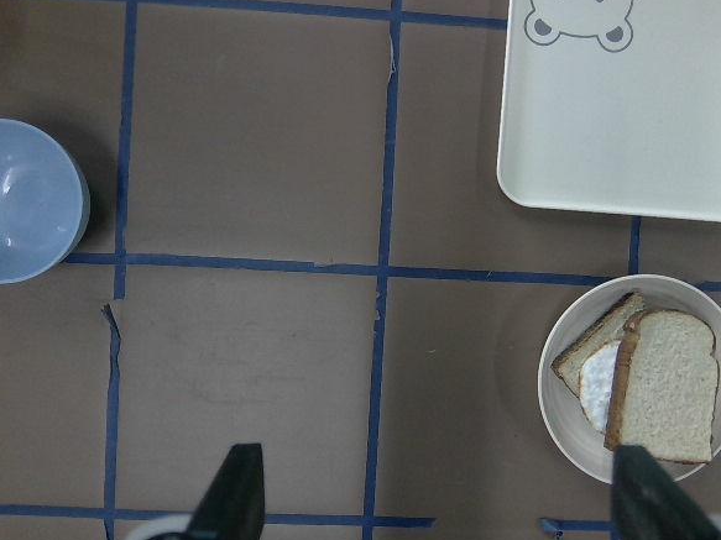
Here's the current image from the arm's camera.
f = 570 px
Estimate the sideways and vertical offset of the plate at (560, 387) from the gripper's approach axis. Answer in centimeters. Right by 15.0 cm, down by 11.0 cm
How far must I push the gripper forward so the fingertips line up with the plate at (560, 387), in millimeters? 372 mm
